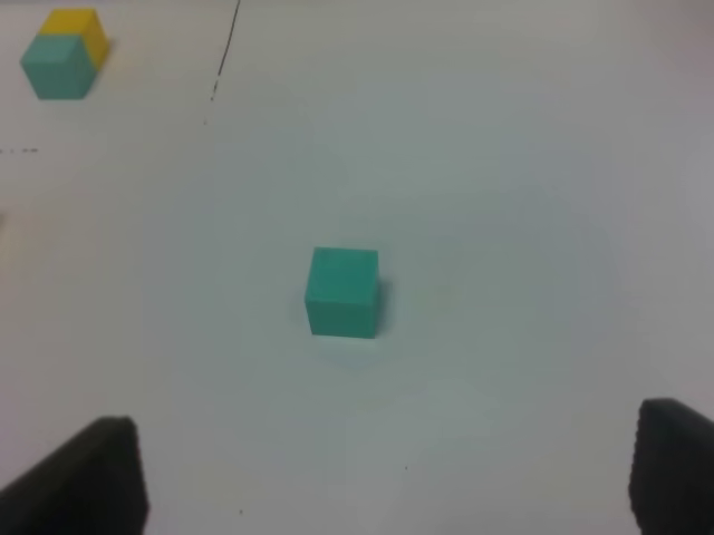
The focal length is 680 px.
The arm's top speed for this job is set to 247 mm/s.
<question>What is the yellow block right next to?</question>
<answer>A teal block</answer>
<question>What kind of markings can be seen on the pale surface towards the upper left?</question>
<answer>Thin dark lines</answer>
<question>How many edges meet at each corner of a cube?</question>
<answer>Three edges meet at each corner of a cube.</answer>
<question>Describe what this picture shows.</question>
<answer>A pale tabletop with a teal block near the middle, a teal and a yellow block together at the top left, and blurry dark gripper fingers at the bottom corners.</answer>
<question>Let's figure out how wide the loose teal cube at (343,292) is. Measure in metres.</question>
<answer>0.036</answer>
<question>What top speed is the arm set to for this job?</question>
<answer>247 mm/s</answer>
